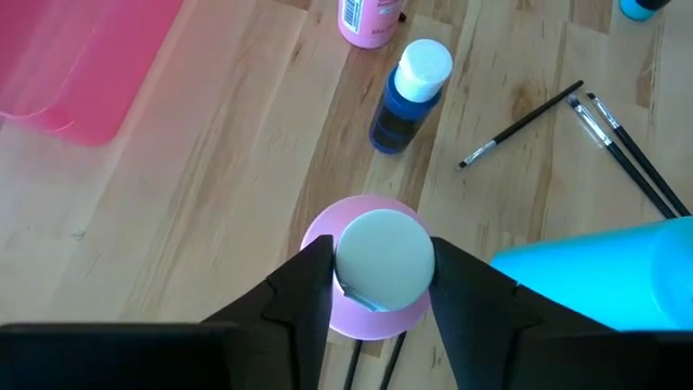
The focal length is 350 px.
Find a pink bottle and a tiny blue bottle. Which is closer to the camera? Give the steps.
Pink bottle: at (369, 16), depth ≈ 25.9 cm
Tiny blue bottle: at (413, 92), depth ≈ 19.2 cm
Compare the depths: 19.2 < 25.9
Closer: tiny blue bottle
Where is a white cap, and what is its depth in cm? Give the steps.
Position in the image: (425, 69)
Endpoints: (408, 100), (437, 42)
Size in pixels = √((437 - 408)² + (100 - 42)²) = 65 px
Real size ≈ 3.3 cm
Distance from the camera = focal length · real size / size in pixels = 350 · 3.3 / 65 = 17.8 cm
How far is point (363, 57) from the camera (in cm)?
29.3
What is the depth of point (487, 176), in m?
0.277
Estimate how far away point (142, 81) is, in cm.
27.1
